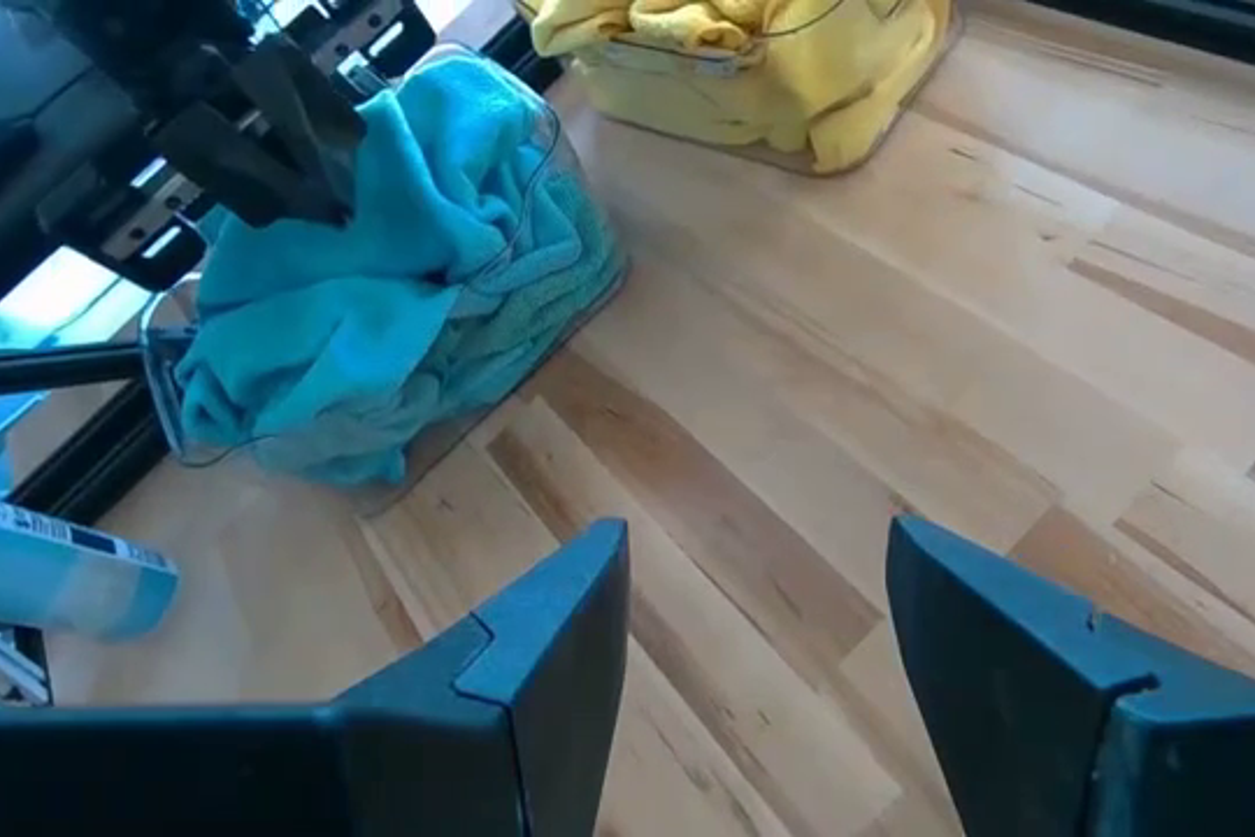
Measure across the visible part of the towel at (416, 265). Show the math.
Physical span ≈ 22.9 cm
Endpoints: (189, 438), (552, 163)
Span in pixels = √((552 - 189)² + (438 - 163)²) = 455 px
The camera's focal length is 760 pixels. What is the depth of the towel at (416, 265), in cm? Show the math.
Distance = focal length × physical span / span in pixels = 760 × 22.9 / 455 = 38.3 cm
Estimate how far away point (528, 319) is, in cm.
42.2
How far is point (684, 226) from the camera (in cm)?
45.9
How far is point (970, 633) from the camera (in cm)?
8.0
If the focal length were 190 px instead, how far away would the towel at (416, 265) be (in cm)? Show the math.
Distance = focal length × physical span / span in pixels = 190 × 22.9 / 455 = 9.6 cm
